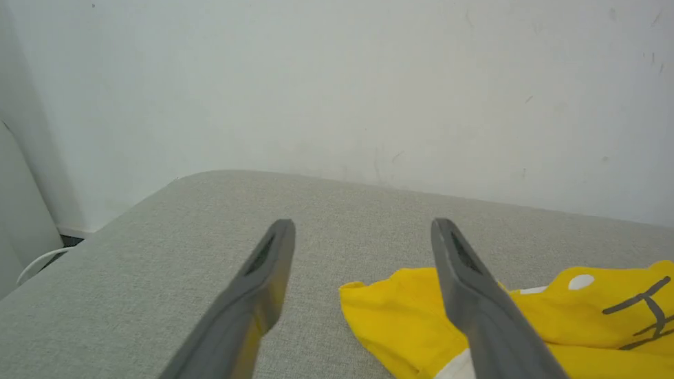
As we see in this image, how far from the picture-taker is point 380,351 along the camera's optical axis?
0.227 m

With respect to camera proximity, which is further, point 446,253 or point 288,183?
point 288,183

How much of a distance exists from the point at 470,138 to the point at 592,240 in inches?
10.67

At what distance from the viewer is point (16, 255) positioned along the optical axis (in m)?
0.828

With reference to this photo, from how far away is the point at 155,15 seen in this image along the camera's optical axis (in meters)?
0.622

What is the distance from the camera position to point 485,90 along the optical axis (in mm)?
538

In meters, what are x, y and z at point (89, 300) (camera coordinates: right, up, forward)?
(-0.204, -0.092, 0.301)

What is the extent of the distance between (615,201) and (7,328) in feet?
2.703

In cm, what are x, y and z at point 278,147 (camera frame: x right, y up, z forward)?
(-11.4, 8.3, 69.0)

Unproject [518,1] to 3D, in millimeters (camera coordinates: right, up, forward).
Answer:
(268, 279, 467)

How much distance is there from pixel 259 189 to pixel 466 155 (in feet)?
1.200

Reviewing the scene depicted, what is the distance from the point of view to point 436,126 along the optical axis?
0.589 meters

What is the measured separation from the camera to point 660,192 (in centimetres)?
53.7

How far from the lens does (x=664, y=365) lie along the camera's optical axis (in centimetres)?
17.5

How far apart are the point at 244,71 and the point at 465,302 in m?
0.635

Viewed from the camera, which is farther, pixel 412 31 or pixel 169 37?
pixel 169 37

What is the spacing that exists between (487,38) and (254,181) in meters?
0.417

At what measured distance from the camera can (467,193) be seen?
633mm

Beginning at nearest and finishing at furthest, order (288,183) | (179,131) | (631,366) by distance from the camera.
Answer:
(631,366) → (288,183) → (179,131)

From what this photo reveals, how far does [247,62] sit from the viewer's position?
24.43 inches

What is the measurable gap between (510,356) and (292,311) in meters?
0.231

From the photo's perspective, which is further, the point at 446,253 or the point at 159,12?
the point at 159,12

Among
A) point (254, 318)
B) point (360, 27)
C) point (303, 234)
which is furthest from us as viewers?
point (360, 27)
